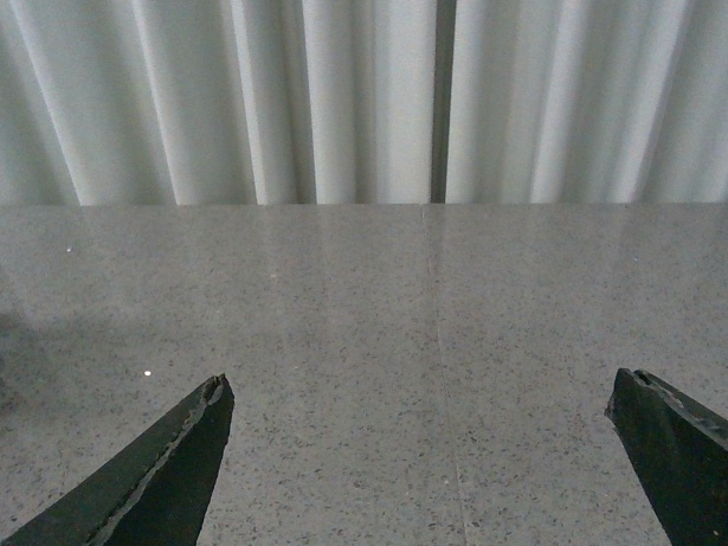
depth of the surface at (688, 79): 57.5 cm
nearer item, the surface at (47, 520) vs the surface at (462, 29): the surface at (47, 520)
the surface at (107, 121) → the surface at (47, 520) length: 69.0 cm
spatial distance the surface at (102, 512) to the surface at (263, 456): 22.5 cm
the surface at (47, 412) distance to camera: 30.9 cm
